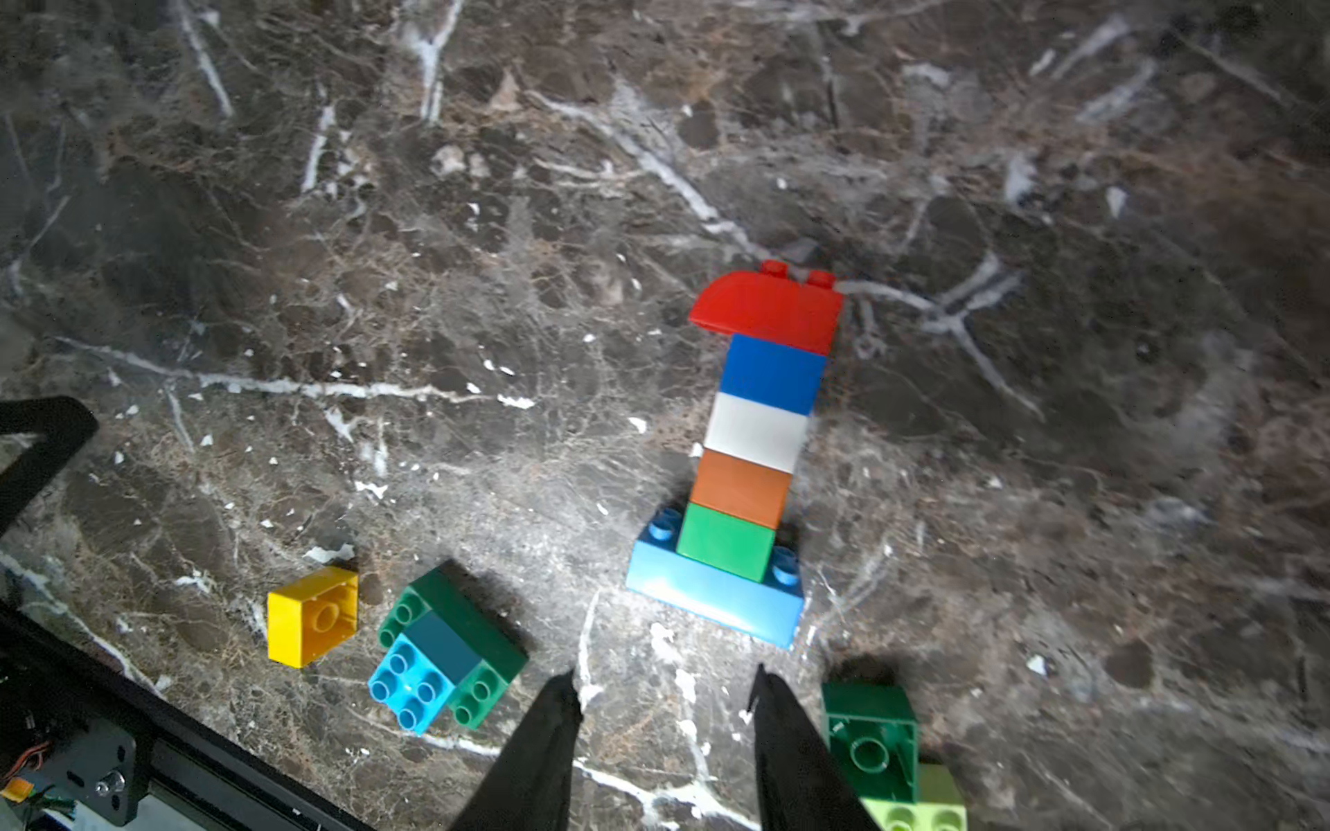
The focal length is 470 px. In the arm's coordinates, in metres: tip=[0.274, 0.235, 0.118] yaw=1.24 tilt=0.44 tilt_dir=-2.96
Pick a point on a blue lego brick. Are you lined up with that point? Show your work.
Blue lego brick: at (773, 373)
Where the gripper would land: (709, 559)
Gap right in the picture ~ 0.021 m
Gap up in the picture ~ 0.062 m
Picture right, in the arm's axes = (cos(yaw), sin(yaw)) = (cos(1.24), sin(1.24)) = (0.325, 0.946)
Picture up, in the arm's axes = (-sin(yaw), cos(yaw)) = (-0.946, 0.325)
Move = gap right * picture right + gap up * picture up = 0.021 * (0.325, 0.946) + 0.062 * (-0.946, 0.325) = (-0.052, 0.040) m
Target = tip + move = (0.274, 0.235) + (-0.052, 0.040) = (0.222, 0.275) m
Length of the move = sqrt((-0.052)**2 + 0.040**2) = 0.066 m
Lined up (within 0.02 m)? 0.066 >= 0.02, so no
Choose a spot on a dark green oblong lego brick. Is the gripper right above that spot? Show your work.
Dark green oblong lego brick: at (431, 593)
Where the gripper would land: (709, 559)
Gap right in the picture ~ -0.133 m
Gap up in the picture ~ -0.033 m
Picture right, in the arm's axes = (cos(yaw), sin(yaw)) = (cos(1.24), sin(1.24)) = (0.325, 0.946)
Picture up, in the arm's axes = (-sin(yaw), cos(yaw)) = (-0.946, 0.325)
Move = gap right * picture right + gap up * picture up = -0.133 * (0.325, 0.946) + (-0.033) * (-0.946, 0.325) = (-0.012, -0.137) m
Target = tip + move = (0.274, 0.235) + (-0.012, -0.137) = (0.262, 0.098) m
Length of the move = sqrt((-0.012)**2 + (-0.137)**2) = 0.138 m
Lined up (within 0.02 m)? 0.138 >= 0.02, so no
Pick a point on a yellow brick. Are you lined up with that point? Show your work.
Yellow brick: at (312, 607)
Where the gripper would land: (709, 559)
Gap right in the picture ~ -0.189 m
Gap up in the picture ~ -0.040 m
Picture right, in the arm's axes = (cos(yaw), sin(yaw)) = (cos(1.24), sin(1.24)) = (0.325, 0.946)
Picture up, in the arm's axes = (-sin(yaw), cos(yaw)) = (-0.946, 0.325)
Move = gap right * picture right + gap up * picture up = -0.189 * (0.325, 0.946) + (-0.040) * (-0.946, 0.325) = (-0.024, -0.192) m
Target = tip + move = (0.274, 0.235) + (-0.024, -0.192) = (0.250, 0.043) m
Length of the move = sqrt((-0.024)**2 + (-0.192)**2) = 0.193 m
Lined up (within 0.02 m)? 0.193 >= 0.02, so no
